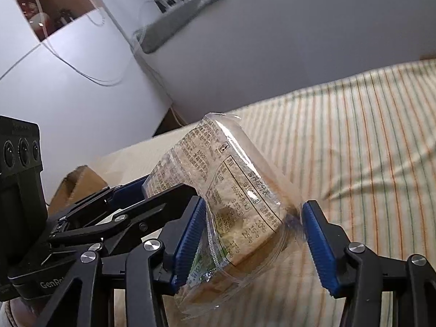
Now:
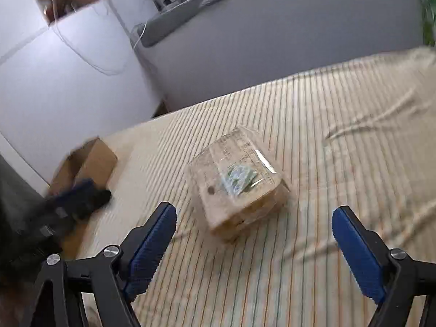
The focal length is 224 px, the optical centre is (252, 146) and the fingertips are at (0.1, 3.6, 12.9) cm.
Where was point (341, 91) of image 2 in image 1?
[353, 120]
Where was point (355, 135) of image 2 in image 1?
[364, 197]
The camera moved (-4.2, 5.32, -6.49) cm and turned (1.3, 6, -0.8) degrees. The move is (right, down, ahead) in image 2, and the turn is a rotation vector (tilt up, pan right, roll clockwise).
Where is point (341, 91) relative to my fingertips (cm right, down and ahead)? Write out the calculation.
Same point in image 1: (353, 120)
Lens distortion: too large to triangulate
Depth ≈ 27.5 cm
Right of the camera ≈ 11.9 cm
Down from the camera ≈ -7.3 cm
Offset = (right, down, depth) − fingertips = (11.9, -7.3, 27.5) − (0.1, 3.6, 12.9) = (11.8, -10.9, 14.6) cm
Between the fingers? no
